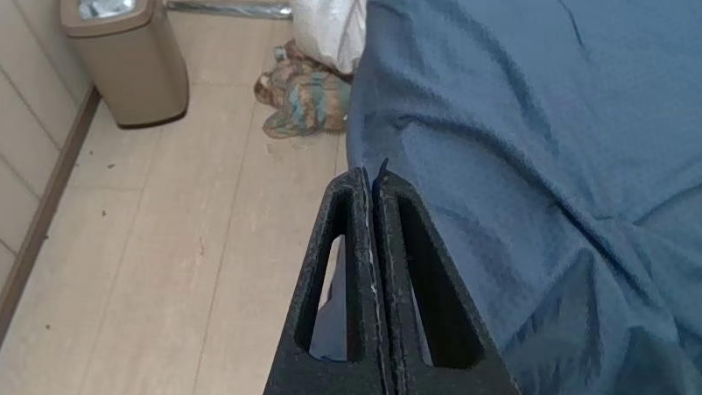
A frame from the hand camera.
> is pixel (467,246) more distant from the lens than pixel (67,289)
Nope.
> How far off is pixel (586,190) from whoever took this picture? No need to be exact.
Looks like 0.45 m.
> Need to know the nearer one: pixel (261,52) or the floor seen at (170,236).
The floor seen at (170,236), by the look of it.
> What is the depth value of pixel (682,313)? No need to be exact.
Roughly 0.42 m from the viewpoint.
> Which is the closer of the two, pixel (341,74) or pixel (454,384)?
Pretty sure it's pixel (454,384).
